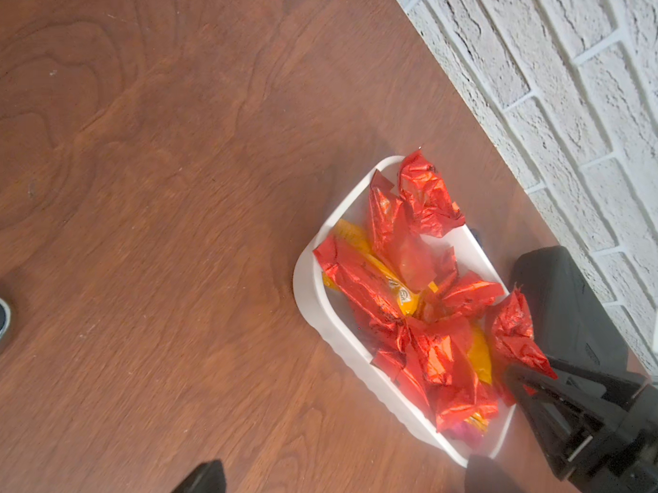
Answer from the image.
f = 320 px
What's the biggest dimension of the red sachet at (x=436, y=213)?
Looks like 2.7 in.
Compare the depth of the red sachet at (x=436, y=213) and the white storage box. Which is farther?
I think the red sachet.
